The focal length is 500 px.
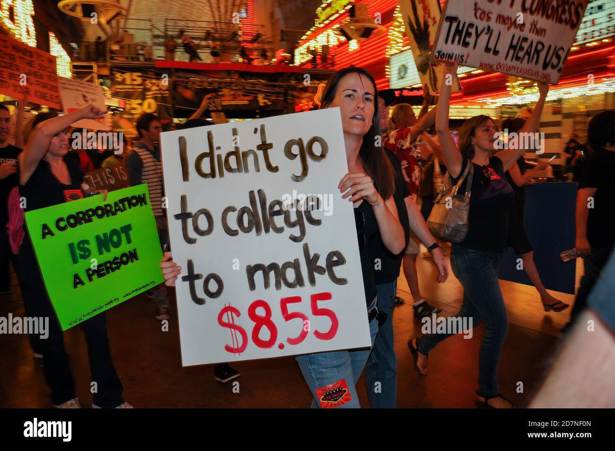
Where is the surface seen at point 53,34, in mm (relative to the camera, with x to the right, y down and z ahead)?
(-8519, -6388, 16703)

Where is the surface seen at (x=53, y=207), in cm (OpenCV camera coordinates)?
(-148, -10, 290)

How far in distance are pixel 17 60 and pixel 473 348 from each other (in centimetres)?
547

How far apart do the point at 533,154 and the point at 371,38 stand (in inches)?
284

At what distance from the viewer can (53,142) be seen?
11.3ft

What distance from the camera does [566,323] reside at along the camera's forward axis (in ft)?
17.7

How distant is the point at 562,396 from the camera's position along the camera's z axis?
1.01 meters

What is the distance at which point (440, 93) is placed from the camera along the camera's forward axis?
3590 mm

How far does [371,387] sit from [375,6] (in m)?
14.6

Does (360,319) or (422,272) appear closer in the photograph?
(360,319)

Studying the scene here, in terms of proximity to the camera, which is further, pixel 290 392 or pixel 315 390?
pixel 290 392

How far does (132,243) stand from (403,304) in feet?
13.4

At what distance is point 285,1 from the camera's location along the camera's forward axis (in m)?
21.8

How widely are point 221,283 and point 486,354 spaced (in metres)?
2.31

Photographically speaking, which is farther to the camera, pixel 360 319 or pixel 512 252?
pixel 512 252

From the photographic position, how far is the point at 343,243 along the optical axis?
210 centimetres

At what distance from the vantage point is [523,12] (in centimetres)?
434

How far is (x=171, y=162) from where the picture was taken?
2.18 metres

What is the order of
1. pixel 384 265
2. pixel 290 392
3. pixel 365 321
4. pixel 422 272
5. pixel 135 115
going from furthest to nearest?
pixel 135 115
pixel 422 272
pixel 290 392
pixel 384 265
pixel 365 321

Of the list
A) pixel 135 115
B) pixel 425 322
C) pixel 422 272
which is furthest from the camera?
pixel 135 115

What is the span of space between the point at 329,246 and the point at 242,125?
2.16 ft

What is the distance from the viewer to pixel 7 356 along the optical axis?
16.1ft

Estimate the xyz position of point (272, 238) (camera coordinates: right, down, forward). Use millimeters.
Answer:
(-151, 55, 2133)
